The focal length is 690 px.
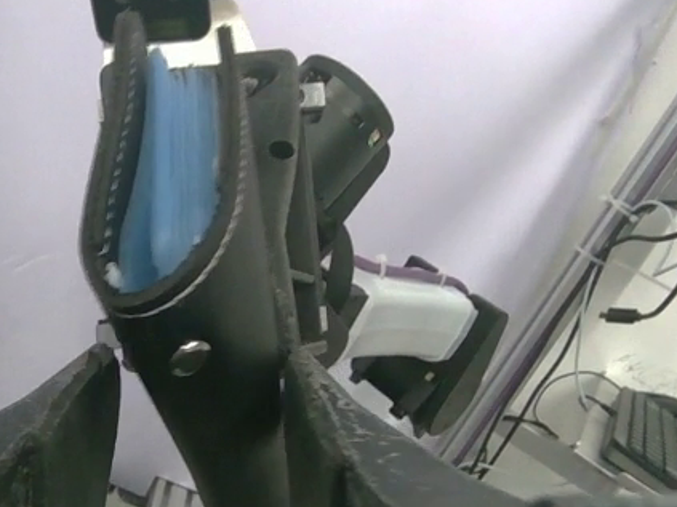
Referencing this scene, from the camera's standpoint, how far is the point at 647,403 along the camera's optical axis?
2.963 ft

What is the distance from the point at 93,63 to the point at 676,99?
594 mm

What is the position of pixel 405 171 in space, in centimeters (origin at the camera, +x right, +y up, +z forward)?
(7.1, 9.1, 80.1)

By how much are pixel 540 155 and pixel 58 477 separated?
81.2 cm

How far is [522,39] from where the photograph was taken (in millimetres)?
799

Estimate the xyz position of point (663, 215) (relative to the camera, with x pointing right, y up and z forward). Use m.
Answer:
(0.320, 0.037, 0.750)

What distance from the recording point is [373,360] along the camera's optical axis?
573 mm

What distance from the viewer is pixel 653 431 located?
792 millimetres

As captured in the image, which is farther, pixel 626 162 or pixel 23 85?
pixel 626 162

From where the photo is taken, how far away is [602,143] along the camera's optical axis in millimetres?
855

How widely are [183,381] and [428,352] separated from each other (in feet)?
1.390

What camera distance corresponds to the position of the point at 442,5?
30.14 inches

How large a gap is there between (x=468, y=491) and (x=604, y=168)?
839 millimetres

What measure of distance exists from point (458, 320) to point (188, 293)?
17.37 inches

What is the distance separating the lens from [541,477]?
949 millimetres

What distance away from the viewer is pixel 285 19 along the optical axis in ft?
2.388

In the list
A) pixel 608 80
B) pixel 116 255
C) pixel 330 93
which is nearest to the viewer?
pixel 116 255

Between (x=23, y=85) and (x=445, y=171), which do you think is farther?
(x=445, y=171)

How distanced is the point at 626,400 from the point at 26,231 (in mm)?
724

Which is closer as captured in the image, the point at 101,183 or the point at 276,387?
the point at 101,183

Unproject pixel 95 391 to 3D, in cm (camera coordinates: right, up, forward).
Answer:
(-4.1, -2.3, 11.0)

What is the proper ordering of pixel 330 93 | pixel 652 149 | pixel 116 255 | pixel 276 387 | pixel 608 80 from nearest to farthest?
pixel 116 255, pixel 276 387, pixel 330 93, pixel 652 149, pixel 608 80

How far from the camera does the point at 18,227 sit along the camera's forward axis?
28.92 inches
